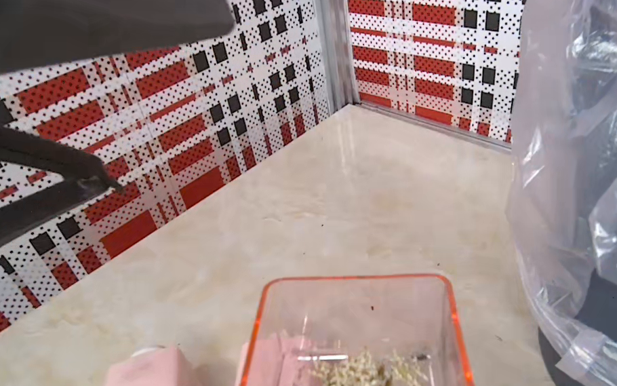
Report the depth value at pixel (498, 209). about 51.4 cm
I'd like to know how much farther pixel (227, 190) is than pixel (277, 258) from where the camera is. about 12.4 cm
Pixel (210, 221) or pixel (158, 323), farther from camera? pixel (210, 221)
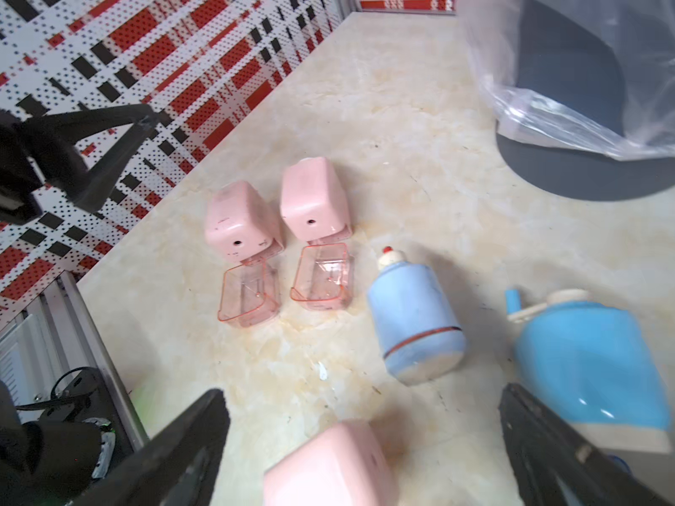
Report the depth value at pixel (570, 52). about 16.8 cm
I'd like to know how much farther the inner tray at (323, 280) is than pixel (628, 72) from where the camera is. about 17.3 cm
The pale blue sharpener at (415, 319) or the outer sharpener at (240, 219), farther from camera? the outer sharpener
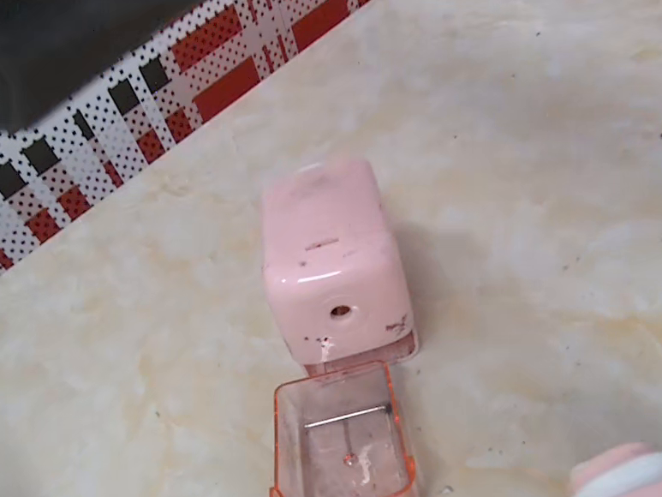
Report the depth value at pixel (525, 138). about 36.7 cm
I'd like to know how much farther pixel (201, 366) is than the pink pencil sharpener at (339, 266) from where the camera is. about 8.6 cm
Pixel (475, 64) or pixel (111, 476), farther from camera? pixel (475, 64)
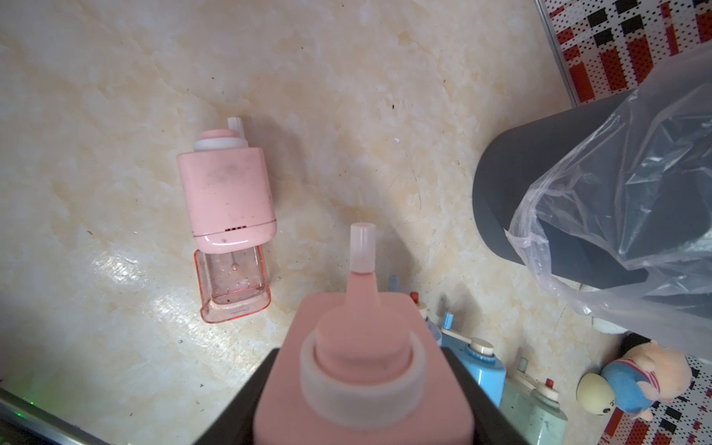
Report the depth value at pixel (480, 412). about 6.4 cm
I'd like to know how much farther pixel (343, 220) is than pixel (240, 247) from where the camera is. about 10.8 cm
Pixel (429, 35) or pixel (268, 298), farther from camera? pixel (429, 35)
